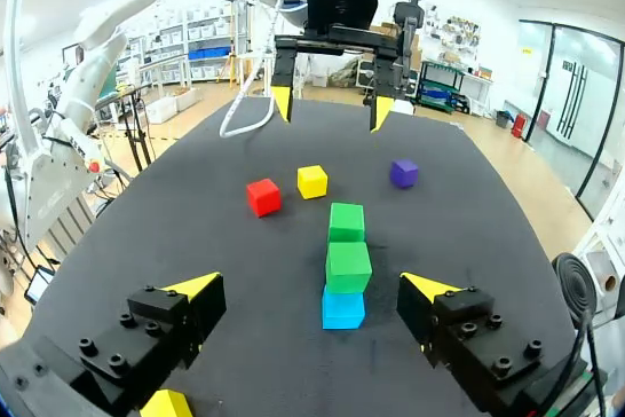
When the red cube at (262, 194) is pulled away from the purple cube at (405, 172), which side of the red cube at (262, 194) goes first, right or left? left
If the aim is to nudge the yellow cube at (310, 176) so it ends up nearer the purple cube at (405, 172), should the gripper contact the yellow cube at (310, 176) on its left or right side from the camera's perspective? left
